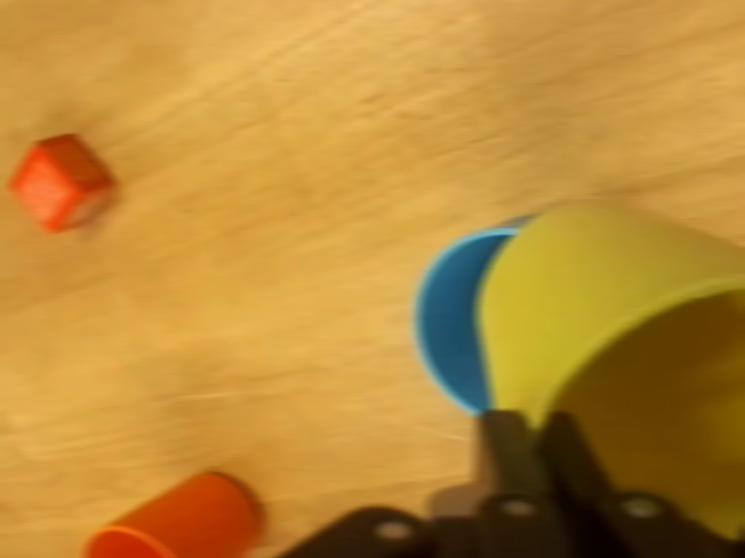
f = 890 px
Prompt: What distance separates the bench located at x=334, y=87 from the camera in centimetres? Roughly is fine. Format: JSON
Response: {"estimate_cm": 41}

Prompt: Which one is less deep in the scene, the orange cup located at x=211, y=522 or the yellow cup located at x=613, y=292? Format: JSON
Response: {"estimate": "yellow cup"}

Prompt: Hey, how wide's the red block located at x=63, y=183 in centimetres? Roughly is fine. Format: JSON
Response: {"estimate_cm": 5}

